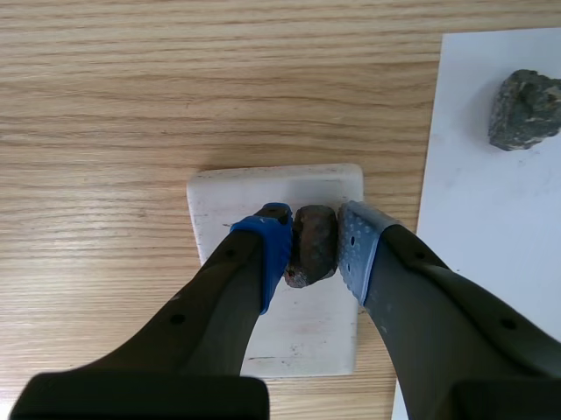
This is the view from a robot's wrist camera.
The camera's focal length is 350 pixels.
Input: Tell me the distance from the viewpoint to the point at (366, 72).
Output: 4.3 in
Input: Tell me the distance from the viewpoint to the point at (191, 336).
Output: 3.0 in
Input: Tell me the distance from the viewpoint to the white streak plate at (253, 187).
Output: 4.6 in
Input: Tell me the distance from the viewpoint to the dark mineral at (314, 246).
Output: 5.2 in
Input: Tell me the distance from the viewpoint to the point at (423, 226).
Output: 5.4 in
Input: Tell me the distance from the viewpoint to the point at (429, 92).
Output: 4.5 in
